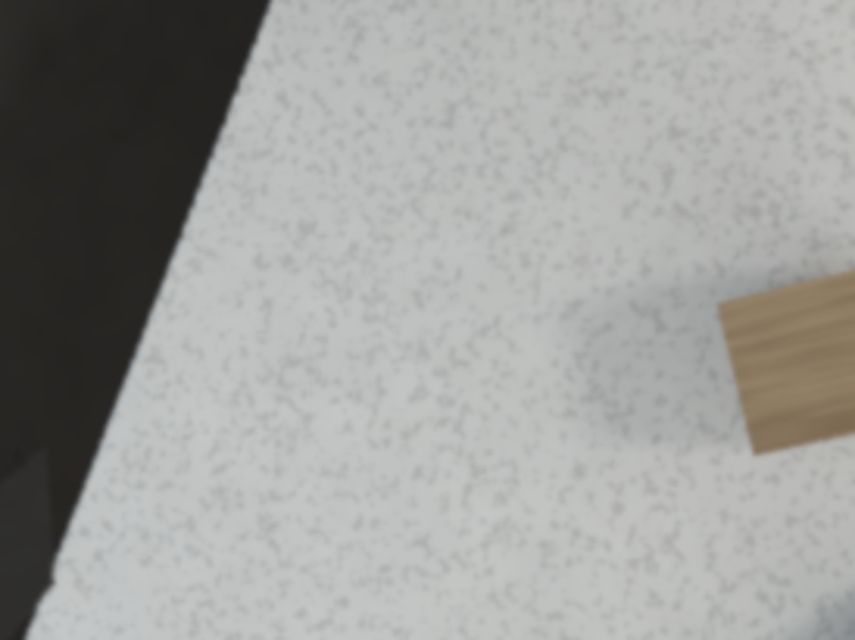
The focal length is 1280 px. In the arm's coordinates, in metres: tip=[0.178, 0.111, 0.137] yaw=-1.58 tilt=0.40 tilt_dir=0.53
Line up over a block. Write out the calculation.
Block: at (812, 363)
Where the gripper would land: (732, 433)
Gap right in the image ~ 0.023 m
Gap up in the image ~ 0.017 m
Image right, in the arm's axes = (cos(yaw), sin(yaw)) = (cos(-1.58), sin(-1.58)) = (-0.009, -1.000)
Image up, in the arm's axes = (-sin(yaw), cos(yaw)) = (1.000, -0.009)
Move = gap right * image right + gap up * image up = 0.023 * (-0.009, -1.000) + 0.017 * (1.000, -0.009) = (0.017, -0.023) m
New position = tip + move = (0.178, 0.111) + (0.017, -0.023) = (0.195, 0.088) m
Distance to move = sqrt(0.017**2 + (-0.023)**2) = 0.029 m
Lined up before the move (within 0.02 m)? 0.029 >= 0.02, so no
